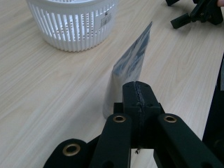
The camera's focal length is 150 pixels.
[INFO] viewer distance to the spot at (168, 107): 24.9 centimetres
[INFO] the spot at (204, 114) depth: 24.7 centimetres
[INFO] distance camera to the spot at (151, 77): 27.7 centimetres
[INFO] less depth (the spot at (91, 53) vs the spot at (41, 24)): the spot at (41, 24)
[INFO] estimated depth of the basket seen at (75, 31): 24.4 centimetres
